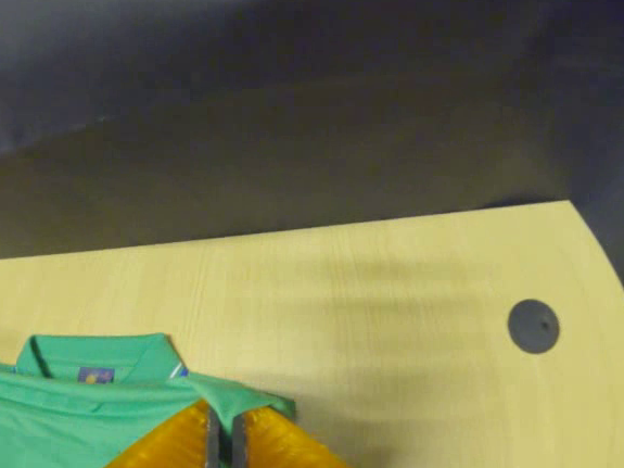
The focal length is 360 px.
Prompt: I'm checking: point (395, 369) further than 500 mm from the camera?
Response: no

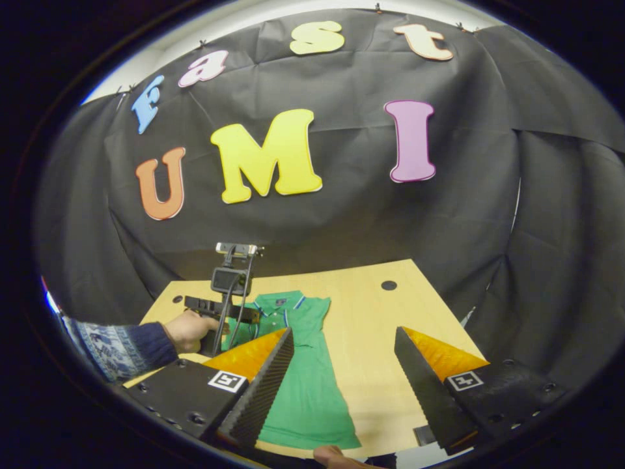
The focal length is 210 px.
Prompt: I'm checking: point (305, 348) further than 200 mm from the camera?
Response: yes

